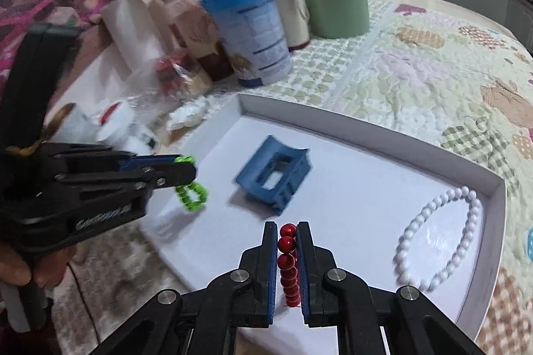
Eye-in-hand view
If this photo were rotated 180 degrees, which side would the quilted patchwork cloth at (445, 81) be on, right or left? Left
Would the test x > width / 2 evaluate to true for the shallow white tray at (371, 179)? Yes
